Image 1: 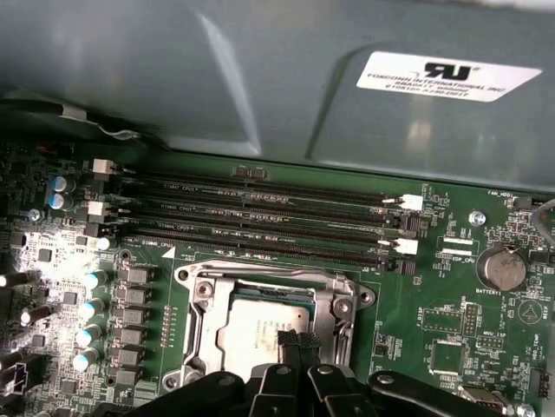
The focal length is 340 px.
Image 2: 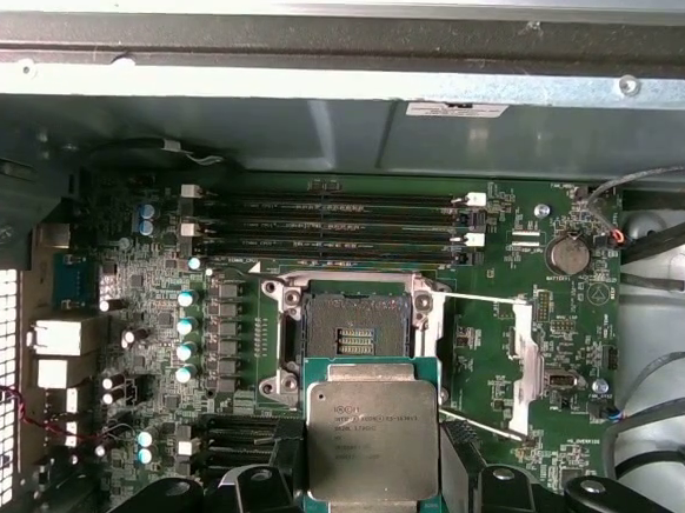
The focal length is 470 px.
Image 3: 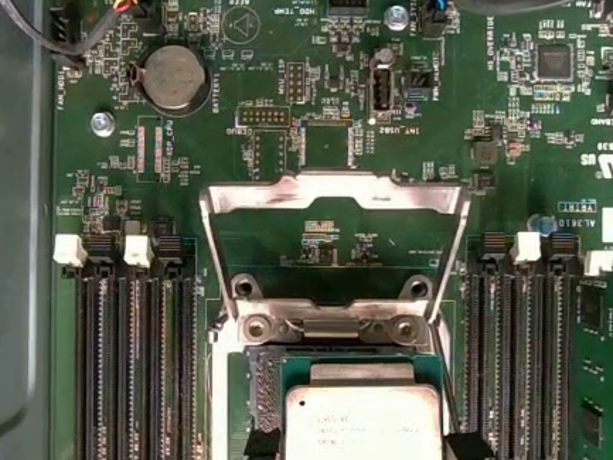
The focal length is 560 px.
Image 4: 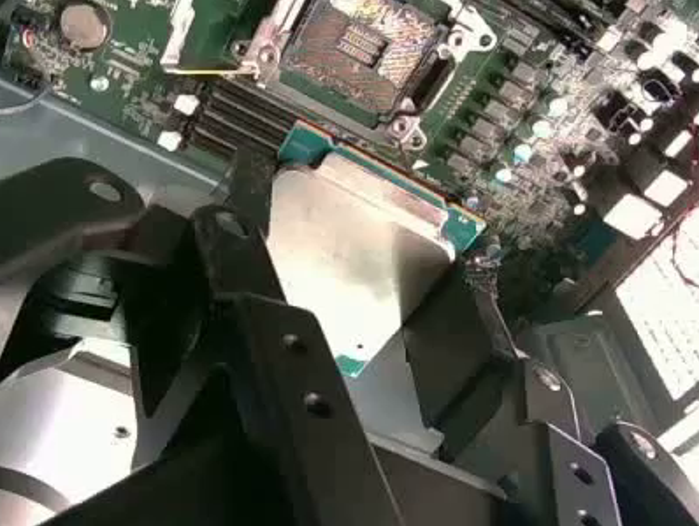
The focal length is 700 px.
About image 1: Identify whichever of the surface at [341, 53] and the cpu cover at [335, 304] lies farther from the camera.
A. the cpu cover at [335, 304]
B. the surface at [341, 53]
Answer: A. the cpu cover at [335, 304]
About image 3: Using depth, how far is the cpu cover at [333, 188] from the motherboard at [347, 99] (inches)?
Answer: 1.2 inches
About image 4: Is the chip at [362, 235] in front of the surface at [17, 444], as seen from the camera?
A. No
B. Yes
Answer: B. Yes
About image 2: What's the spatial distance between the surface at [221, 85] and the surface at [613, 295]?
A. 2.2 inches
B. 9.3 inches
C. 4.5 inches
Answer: B. 9.3 inches
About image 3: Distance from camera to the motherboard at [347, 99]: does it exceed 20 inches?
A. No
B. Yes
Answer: A. No
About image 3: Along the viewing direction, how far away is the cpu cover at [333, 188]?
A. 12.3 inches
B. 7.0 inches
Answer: B. 7.0 inches
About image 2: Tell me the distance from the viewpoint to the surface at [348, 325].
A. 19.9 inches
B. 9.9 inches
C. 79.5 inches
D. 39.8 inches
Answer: B. 9.9 inches
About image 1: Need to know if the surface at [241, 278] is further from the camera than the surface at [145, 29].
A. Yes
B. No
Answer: A. Yes
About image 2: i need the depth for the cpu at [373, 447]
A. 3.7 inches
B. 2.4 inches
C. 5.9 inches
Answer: C. 5.9 inches
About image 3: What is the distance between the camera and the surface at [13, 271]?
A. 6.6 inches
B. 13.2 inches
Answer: A. 6.6 inches
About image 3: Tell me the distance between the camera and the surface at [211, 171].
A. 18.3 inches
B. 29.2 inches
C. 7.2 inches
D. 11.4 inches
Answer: C. 7.2 inches
